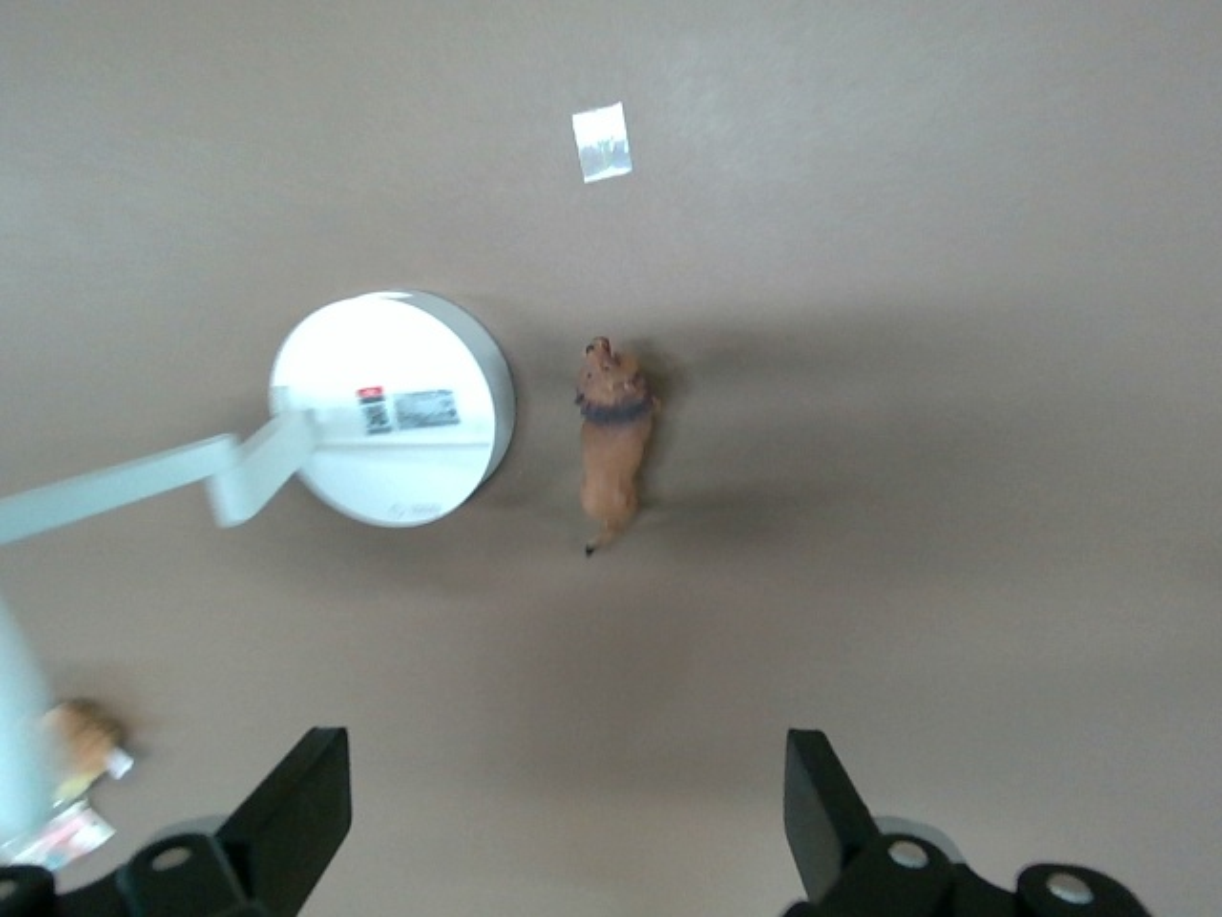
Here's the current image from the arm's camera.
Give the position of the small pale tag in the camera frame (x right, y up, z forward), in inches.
-0.2, 6.0, 13.5
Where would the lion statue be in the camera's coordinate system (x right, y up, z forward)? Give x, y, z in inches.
-0.1, 0.3, 13.0
